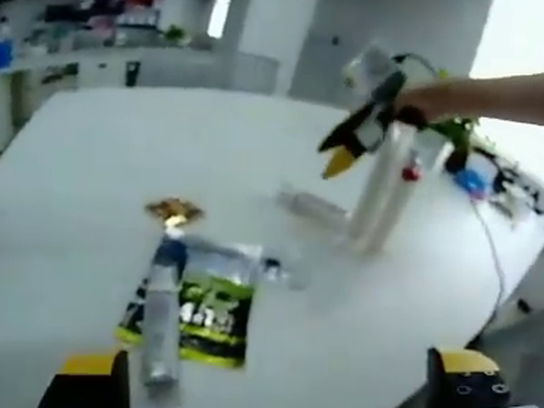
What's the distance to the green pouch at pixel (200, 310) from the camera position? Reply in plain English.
The green pouch at pixel (200, 310) lies at roughly 25.0 cm from the camera.
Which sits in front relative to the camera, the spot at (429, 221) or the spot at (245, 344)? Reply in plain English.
Between the spot at (245, 344) and the spot at (429, 221), the nearer to the camera turns out to be the spot at (245, 344).
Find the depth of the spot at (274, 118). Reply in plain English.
The image puts the spot at (274, 118) at a depth of 90.8 cm.
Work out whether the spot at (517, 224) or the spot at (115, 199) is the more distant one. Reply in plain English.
Of the spot at (517, 224) and the spot at (115, 199), the one sitting further away is the spot at (517, 224).
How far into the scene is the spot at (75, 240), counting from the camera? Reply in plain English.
The z-distance from the camera to the spot at (75, 240) is 28.1 cm.
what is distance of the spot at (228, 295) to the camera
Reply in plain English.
As far as I can tell, the spot at (228, 295) is 27.5 cm from the camera.
